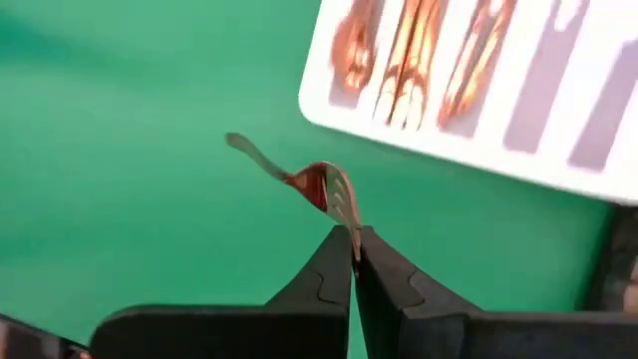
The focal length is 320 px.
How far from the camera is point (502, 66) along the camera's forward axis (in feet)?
0.96

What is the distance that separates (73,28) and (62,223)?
9.44 inches

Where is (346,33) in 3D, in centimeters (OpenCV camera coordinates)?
(2.5, -14.0, 30.7)

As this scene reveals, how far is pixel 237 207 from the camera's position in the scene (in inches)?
14.18

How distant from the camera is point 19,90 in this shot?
0.40m

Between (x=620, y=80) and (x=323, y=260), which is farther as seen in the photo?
(x=620, y=80)

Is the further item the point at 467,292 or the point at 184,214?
the point at 184,214

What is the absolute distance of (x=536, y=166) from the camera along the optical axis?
289 mm

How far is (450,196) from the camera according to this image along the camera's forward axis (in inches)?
12.42

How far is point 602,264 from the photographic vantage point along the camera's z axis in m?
0.28

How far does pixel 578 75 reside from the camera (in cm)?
28.2

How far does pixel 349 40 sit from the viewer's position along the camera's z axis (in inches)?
12.11

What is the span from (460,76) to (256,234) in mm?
262

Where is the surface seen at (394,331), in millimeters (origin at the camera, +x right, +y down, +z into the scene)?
(14, 29, 62)

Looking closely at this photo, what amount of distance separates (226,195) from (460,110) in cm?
25.8

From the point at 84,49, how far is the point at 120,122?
0.10 metres

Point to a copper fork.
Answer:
(321, 187)

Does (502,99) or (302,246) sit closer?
(502,99)
